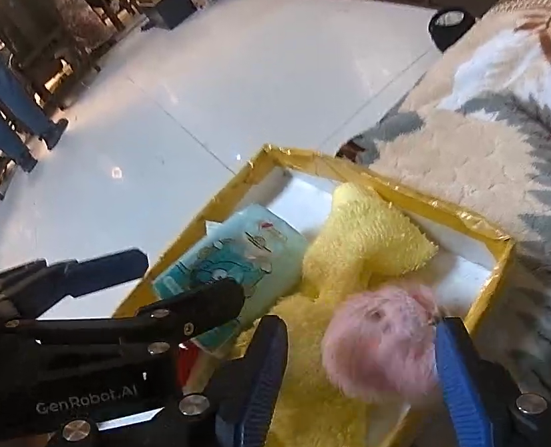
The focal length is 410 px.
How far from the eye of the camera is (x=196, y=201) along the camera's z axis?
110.5 cm

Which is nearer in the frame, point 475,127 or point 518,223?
point 518,223

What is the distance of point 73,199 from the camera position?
1595 millimetres

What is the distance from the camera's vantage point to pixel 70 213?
5.030 feet

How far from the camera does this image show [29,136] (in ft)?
8.104

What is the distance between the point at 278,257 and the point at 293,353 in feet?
0.184

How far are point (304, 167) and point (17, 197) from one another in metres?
2.427

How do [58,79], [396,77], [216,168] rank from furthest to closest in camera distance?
[58,79], [216,168], [396,77]

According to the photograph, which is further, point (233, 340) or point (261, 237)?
point (261, 237)

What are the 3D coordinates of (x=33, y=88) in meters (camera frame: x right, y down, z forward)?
(-1.863, -0.968, 2.574)

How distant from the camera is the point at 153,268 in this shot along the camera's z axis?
0.266 metres

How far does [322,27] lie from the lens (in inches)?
52.46

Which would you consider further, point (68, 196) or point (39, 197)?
point (39, 197)

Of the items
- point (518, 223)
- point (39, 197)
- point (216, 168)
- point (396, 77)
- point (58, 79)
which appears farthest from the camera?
point (58, 79)

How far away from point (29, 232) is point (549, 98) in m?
2.028

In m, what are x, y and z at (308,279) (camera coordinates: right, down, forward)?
(0.015, 0.026, 0.188)

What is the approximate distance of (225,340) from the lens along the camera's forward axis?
0.182 m

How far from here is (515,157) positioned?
20.4 centimetres

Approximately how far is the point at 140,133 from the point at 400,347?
1595 mm

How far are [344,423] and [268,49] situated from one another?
4.819 feet

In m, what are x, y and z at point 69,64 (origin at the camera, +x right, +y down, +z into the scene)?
(-1.635, -1.180, 2.716)

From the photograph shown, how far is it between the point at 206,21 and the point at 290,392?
2.232 meters

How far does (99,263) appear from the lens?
0.717 feet
